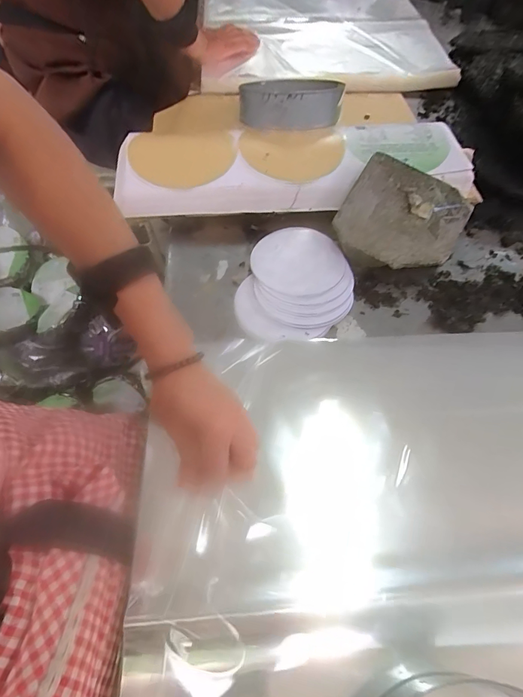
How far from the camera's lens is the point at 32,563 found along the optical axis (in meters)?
0.251

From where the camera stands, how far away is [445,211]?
513 millimetres

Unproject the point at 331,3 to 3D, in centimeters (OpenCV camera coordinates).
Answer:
(16.1, -79.2, 90.6)

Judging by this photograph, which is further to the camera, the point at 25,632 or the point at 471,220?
the point at 471,220

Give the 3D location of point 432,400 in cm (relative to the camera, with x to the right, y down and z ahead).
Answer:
(17.6, 5.4, 40.6)

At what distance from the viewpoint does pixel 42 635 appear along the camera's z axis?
0.241m

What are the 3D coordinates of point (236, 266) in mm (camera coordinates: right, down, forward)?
(-33, -108, 518)

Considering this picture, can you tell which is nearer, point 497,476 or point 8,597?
point 8,597

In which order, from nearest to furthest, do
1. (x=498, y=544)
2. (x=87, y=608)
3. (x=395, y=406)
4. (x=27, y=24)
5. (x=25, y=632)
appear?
(x=25, y=632) < (x=87, y=608) < (x=498, y=544) < (x=395, y=406) < (x=27, y=24)

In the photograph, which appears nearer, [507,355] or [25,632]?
[25,632]

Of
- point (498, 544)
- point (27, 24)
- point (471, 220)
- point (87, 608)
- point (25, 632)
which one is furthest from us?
point (27, 24)

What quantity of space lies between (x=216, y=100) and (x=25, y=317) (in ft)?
2.207

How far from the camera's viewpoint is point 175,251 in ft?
1.727

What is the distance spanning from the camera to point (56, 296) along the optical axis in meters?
1.043

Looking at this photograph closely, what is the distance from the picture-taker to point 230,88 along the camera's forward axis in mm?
716

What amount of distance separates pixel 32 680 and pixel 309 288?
411mm

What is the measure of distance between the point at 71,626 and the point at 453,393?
1.252 feet

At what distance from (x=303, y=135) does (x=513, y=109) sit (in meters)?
0.324

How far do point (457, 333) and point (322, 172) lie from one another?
0.290 meters

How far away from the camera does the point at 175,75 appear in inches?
30.94

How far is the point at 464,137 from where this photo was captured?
2.064 feet

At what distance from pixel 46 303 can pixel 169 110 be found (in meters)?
0.590

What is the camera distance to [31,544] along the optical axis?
10.07 inches
